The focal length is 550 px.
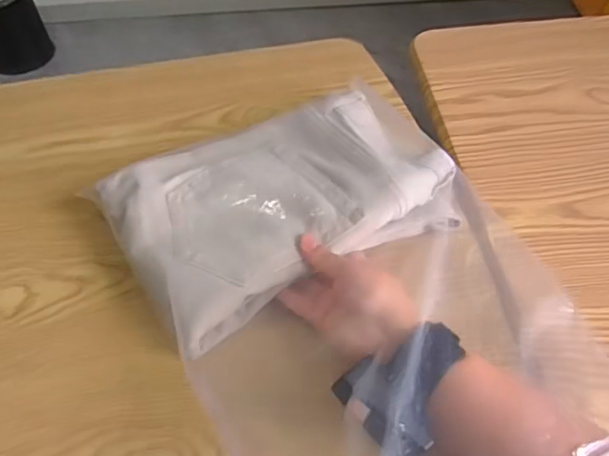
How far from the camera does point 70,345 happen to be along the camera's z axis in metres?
0.473

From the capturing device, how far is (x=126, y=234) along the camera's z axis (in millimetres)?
492

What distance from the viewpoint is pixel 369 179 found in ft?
1.580

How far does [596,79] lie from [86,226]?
59.8 cm

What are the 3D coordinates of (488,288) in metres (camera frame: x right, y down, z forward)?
(0.167, 0.055, 0.498)

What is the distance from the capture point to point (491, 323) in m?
0.478

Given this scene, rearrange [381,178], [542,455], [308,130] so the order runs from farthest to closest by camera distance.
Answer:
1. [308,130]
2. [381,178]
3. [542,455]

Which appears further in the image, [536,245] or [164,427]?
[536,245]

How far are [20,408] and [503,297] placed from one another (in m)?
0.415

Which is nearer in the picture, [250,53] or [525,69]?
[525,69]

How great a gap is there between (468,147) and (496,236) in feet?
0.444

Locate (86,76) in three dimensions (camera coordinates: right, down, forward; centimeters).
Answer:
(-26.9, -18.7, 67.8)

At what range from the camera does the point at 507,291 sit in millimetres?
486

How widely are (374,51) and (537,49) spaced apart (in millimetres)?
1844

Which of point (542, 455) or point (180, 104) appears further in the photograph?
point (180, 104)

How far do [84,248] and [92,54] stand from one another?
184.9 centimetres

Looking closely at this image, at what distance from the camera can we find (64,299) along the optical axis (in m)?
0.501

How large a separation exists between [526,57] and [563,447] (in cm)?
50.2

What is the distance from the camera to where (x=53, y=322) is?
485 mm

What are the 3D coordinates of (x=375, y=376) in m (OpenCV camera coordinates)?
(0.046, 0.095, 0.351)

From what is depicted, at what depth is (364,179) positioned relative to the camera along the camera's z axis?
483 millimetres

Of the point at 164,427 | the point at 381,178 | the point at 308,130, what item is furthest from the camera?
the point at 308,130

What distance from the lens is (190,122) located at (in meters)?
0.642
